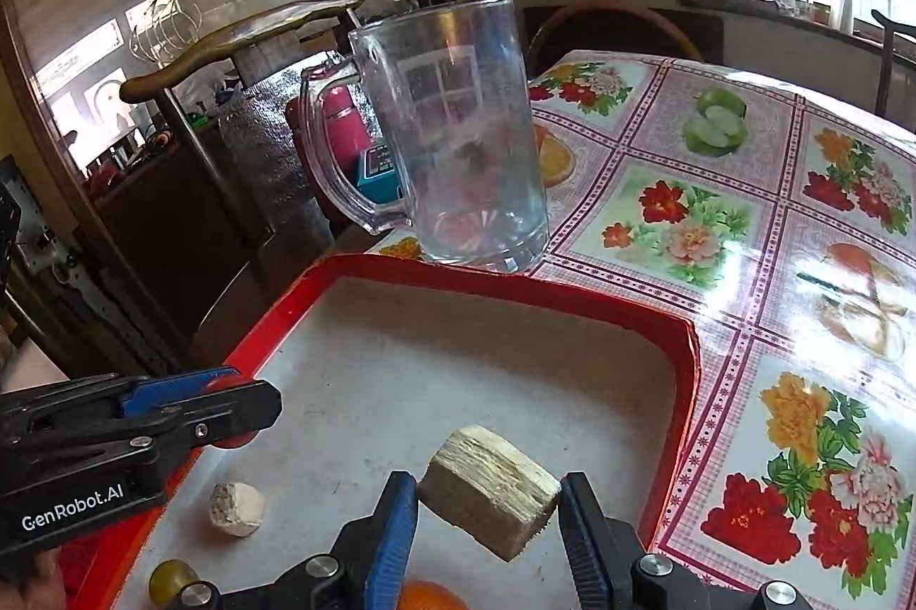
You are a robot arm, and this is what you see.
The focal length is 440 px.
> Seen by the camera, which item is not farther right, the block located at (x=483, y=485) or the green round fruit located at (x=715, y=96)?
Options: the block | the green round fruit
the block
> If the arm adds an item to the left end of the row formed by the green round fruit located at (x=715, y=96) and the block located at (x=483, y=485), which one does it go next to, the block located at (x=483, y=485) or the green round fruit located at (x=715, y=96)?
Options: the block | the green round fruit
the block
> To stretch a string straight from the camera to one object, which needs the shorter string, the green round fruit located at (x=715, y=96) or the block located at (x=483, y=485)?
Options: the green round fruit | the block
the block
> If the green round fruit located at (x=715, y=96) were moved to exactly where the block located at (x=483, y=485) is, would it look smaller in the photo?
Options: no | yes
no
